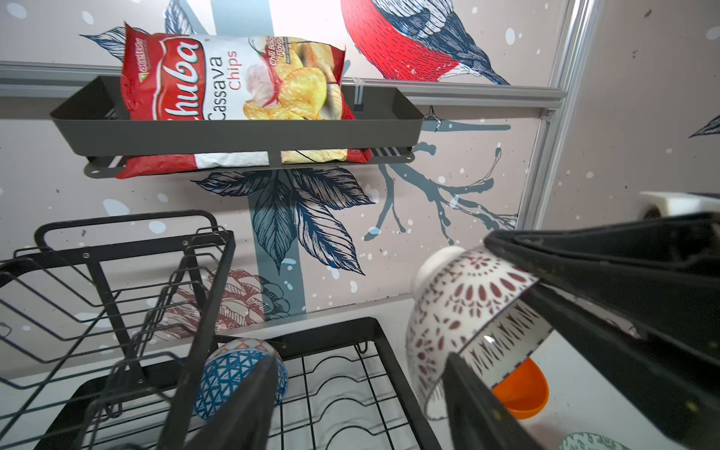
Q1. Find a plain orange bowl and give the pixel.
A1. (521, 393)

Q2. How do the spot at pixel (444, 287) and the blue triangle-patterned bowl compare, which is closer to the camera?
A2. the spot at pixel (444, 287)

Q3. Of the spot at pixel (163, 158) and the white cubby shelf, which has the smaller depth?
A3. no white cubby shelf visible

